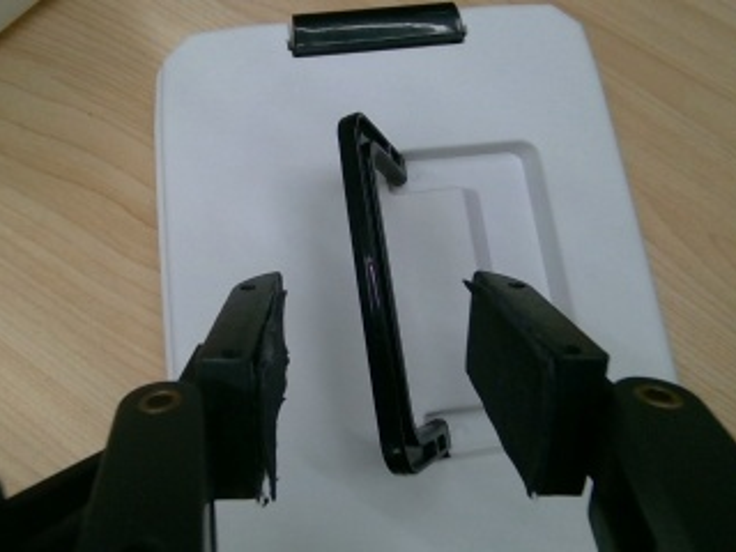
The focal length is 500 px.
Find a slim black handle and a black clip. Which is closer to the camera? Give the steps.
Slim black handle: pixel (376, 300), depth ≈ 13.5 cm
Black clip: pixel (376, 28), depth ≈ 19.2 cm
Compare the depths: 13.5 < 19.2
Closer: slim black handle
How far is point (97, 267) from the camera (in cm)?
19.9
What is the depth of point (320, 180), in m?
0.181
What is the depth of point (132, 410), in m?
0.066
